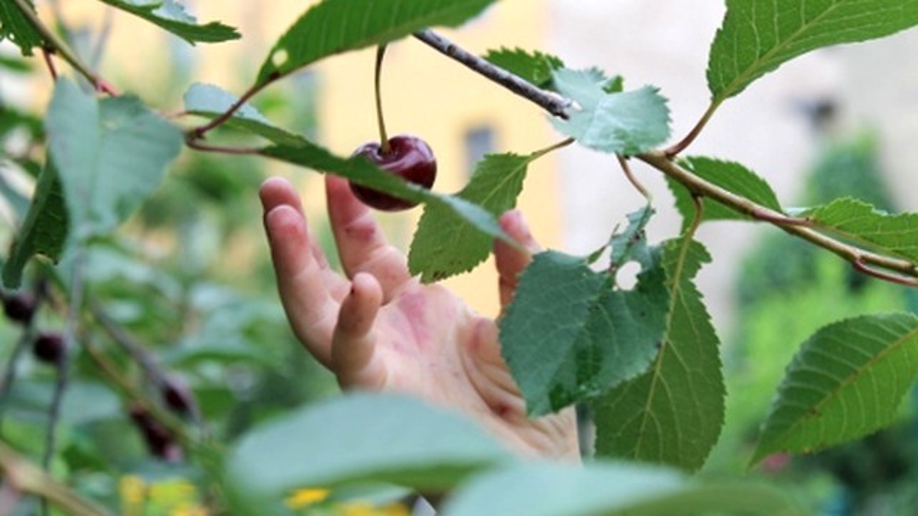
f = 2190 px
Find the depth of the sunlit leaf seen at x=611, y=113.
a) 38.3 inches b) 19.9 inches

b

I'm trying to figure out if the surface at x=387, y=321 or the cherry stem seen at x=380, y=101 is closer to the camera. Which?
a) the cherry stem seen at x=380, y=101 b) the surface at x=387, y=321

a

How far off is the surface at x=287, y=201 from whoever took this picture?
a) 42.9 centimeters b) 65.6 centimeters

b

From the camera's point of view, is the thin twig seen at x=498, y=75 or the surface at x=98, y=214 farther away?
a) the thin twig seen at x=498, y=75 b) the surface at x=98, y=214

a

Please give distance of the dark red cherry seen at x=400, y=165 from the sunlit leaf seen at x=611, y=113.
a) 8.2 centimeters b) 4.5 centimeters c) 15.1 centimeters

a

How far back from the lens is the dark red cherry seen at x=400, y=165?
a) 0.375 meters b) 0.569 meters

b

